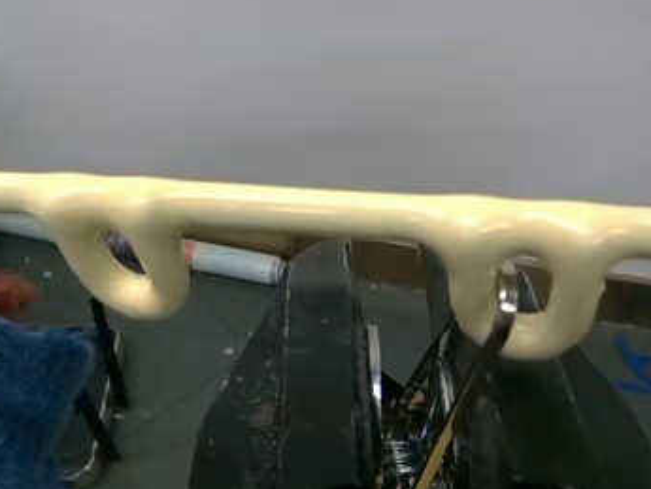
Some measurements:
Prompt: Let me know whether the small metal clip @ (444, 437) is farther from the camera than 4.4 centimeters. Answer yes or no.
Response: Yes

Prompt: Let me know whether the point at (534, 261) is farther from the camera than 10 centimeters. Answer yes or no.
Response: No

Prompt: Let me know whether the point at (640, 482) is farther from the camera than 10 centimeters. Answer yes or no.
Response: No

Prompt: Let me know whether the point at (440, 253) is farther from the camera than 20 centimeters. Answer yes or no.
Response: No

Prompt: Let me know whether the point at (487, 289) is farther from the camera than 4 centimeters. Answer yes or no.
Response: Yes

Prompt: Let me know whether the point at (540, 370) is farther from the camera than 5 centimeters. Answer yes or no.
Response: Yes

